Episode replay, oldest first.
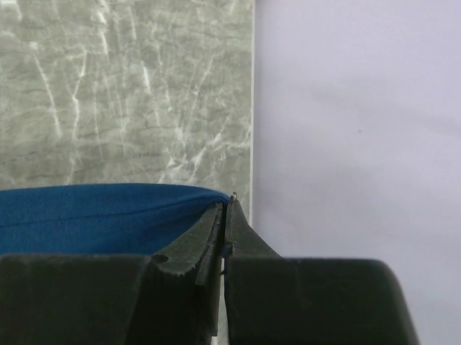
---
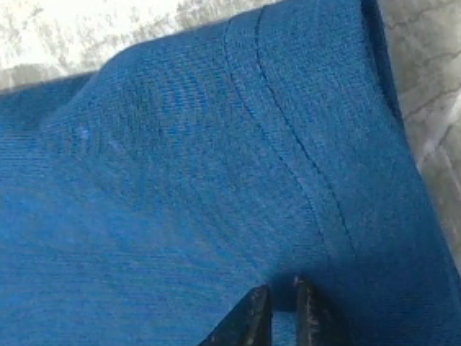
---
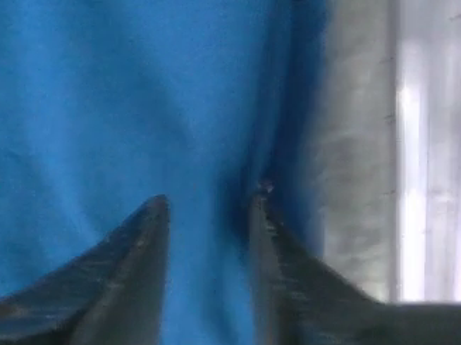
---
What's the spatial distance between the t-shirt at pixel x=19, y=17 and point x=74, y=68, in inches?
0.9 in.
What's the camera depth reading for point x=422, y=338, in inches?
1.3 in.
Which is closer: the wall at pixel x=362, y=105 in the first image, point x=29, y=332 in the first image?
Point x=29, y=332 in the first image.
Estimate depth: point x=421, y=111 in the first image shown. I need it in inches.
7.7 in.
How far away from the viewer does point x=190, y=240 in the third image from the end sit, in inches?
3.6 in.
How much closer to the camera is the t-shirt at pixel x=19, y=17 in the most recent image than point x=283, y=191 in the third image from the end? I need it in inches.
5.3 in.
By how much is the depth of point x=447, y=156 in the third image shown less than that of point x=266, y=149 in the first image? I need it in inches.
4.5 in.
